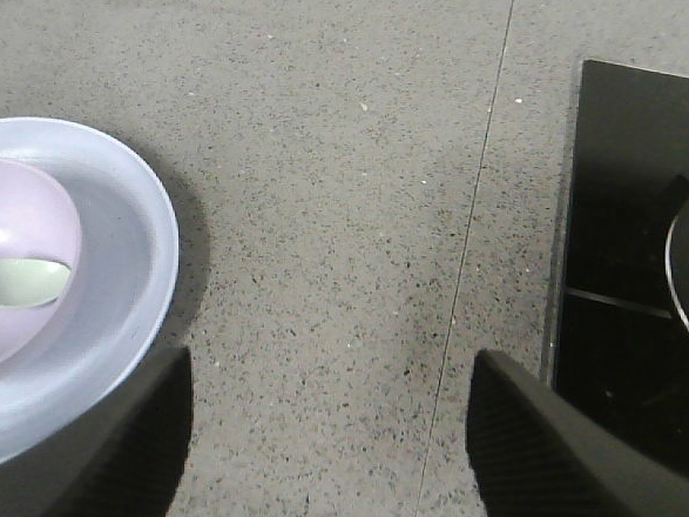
Between pixel (522, 8) and pixel (419, 289), what's closest to the camera? -> Pixel (419, 289).
Point to a black hob. -> (634, 242)
Now determine: pixel (574, 463) or pixel (610, 335), which is farther from the camera? -> Pixel (610, 335).
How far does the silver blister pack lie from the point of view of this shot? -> No silver blister pack in view.
